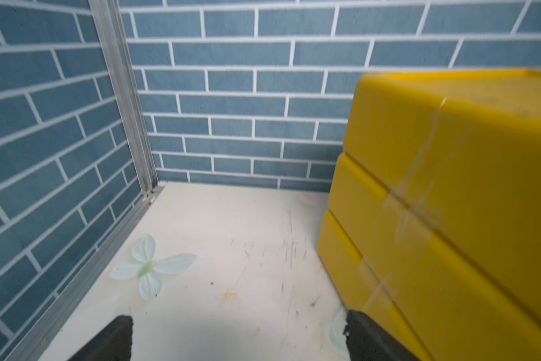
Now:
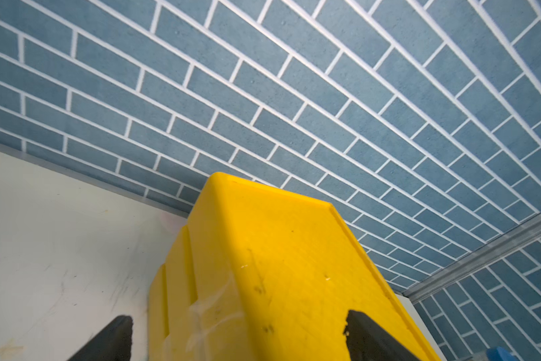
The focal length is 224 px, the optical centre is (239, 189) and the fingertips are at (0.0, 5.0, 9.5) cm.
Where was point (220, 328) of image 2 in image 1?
[442, 175]
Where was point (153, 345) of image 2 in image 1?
[345, 283]
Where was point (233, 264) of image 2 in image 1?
[431, 107]
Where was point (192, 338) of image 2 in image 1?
[400, 224]
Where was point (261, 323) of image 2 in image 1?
[509, 115]
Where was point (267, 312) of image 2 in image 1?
[510, 107]
